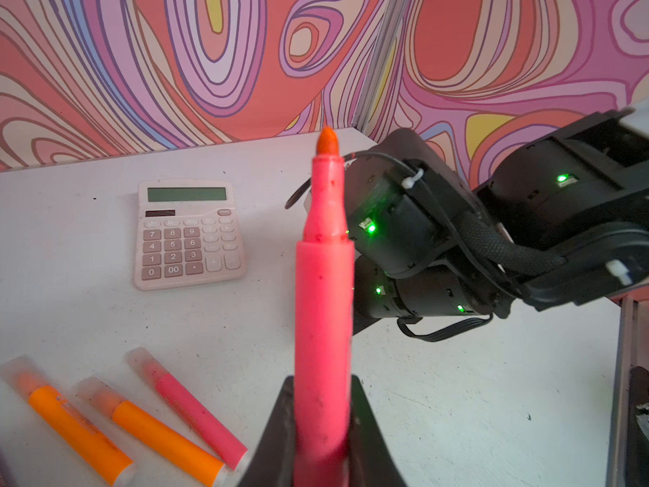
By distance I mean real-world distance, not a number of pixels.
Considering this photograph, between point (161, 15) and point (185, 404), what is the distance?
509mm

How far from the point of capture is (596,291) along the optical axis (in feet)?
0.461

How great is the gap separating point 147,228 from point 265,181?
224 millimetres

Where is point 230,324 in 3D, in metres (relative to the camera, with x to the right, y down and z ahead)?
(-0.103, 0.082, 0.294)

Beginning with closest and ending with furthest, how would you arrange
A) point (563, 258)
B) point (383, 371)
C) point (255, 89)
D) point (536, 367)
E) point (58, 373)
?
point (563, 258)
point (58, 373)
point (383, 371)
point (536, 367)
point (255, 89)

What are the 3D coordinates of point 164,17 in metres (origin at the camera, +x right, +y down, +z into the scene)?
(-0.250, -0.329, 0.412)

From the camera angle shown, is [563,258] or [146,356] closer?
[563,258]

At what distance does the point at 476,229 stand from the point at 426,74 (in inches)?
27.31

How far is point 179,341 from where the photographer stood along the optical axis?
0.883ft

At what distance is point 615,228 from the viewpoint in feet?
0.420

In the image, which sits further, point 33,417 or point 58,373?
point 58,373

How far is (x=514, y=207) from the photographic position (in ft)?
0.538

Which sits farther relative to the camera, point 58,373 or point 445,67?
point 445,67

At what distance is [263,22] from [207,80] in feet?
0.494

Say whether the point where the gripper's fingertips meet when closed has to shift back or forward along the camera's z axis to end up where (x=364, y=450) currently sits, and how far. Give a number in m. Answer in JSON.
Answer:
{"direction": "back", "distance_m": 0.035}

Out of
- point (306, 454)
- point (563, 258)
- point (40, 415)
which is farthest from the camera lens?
point (40, 415)

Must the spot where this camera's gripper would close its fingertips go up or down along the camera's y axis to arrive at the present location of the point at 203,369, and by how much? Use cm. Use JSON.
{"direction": "down", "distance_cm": 6.3}

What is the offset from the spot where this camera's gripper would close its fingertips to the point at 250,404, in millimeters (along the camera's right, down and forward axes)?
(-65, 88, 155)

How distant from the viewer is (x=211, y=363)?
0.864 ft

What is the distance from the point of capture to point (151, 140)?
495 mm

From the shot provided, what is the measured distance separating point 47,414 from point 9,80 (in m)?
0.404

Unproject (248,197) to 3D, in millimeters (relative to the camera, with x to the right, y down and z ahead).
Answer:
(-128, -73, 455)

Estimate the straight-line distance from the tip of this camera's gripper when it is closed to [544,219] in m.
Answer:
0.141

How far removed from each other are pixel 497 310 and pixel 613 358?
16.20 inches

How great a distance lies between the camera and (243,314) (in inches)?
12.09

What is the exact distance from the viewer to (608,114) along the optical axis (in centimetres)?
16.0

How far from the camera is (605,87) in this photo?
0.486 meters
